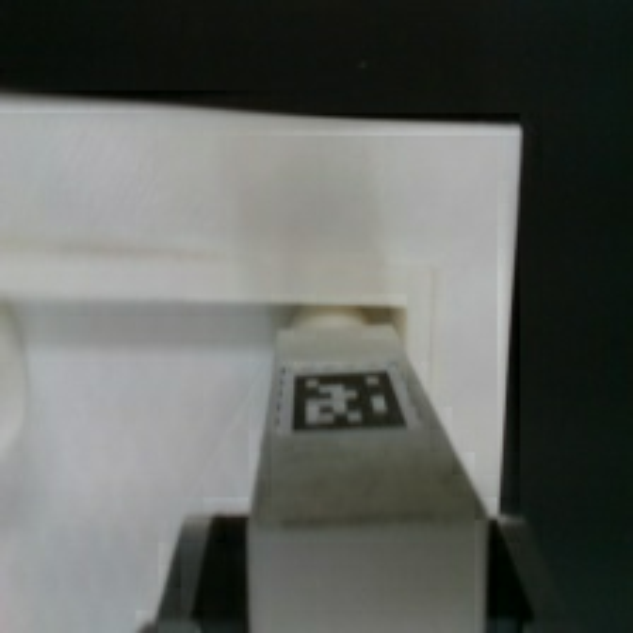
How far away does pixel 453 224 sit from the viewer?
0.130 m

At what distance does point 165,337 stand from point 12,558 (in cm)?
7.3

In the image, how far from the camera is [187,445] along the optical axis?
149 millimetres

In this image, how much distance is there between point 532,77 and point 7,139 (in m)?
0.158

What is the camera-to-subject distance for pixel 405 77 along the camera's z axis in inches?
5.34

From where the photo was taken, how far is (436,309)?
13.3 cm

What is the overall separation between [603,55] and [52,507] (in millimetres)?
195

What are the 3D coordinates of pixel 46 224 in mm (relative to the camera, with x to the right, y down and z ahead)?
(-85, -15, 139)

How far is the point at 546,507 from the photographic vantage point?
0.155 meters

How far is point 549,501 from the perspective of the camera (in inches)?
6.09

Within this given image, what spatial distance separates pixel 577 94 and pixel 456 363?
2.33 inches

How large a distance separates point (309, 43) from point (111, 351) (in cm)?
8.3

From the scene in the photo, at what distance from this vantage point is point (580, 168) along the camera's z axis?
0.140m

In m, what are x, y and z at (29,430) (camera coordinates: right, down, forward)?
(-0.097, 0.022, 0.149)

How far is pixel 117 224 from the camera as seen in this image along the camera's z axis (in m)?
0.138

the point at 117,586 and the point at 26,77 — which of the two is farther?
the point at 117,586

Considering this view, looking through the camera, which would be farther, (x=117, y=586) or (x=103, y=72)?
(x=117, y=586)

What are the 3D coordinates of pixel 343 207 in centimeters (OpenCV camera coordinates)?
(0.6, -1.7, 13.0)

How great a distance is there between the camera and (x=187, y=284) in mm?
140

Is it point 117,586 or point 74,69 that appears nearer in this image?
point 74,69

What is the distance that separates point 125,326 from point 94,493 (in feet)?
0.117
